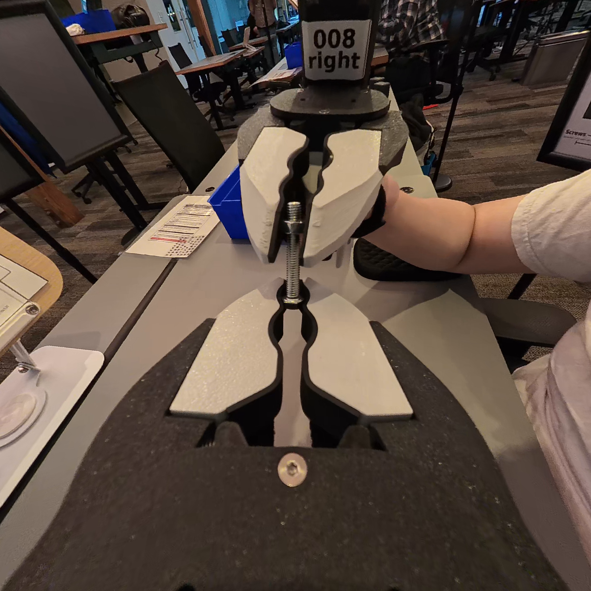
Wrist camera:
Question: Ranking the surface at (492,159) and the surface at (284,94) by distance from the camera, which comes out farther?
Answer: surface at (492,159)

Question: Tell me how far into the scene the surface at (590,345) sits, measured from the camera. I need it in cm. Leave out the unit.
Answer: 23.3

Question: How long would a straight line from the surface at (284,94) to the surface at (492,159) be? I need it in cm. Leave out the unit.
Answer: 263.8

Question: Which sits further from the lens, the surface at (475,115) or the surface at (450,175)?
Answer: surface at (475,115)

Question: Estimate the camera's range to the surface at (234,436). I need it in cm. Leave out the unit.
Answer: 5.8

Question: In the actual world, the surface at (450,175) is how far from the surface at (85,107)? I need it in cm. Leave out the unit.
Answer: 224.7

